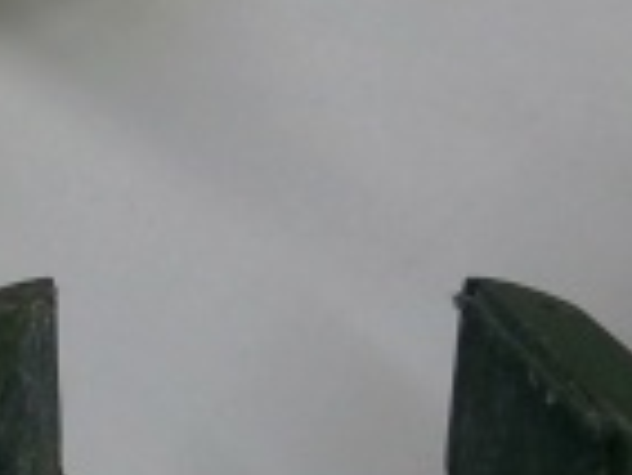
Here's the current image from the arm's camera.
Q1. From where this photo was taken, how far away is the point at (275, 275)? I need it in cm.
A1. 19.7 cm

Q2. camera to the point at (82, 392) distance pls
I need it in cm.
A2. 18.5 cm

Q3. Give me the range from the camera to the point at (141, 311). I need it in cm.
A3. 19.5 cm

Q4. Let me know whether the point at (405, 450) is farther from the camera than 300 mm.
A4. no

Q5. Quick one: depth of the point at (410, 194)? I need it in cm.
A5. 20.6 cm

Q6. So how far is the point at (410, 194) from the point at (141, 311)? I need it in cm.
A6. 6.0 cm

